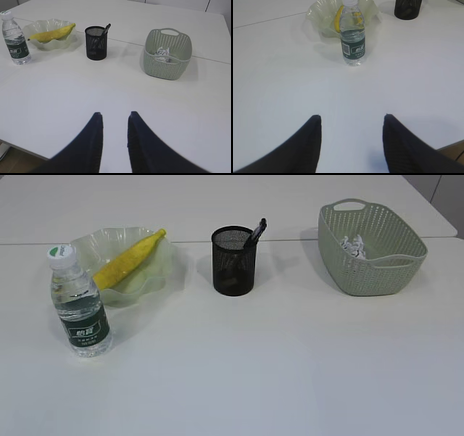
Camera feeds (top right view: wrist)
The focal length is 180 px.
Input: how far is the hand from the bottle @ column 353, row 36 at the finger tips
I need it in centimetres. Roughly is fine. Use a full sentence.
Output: Measured from the fingertips, the bottle @ column 353, row 36 is 31 centimetres away.
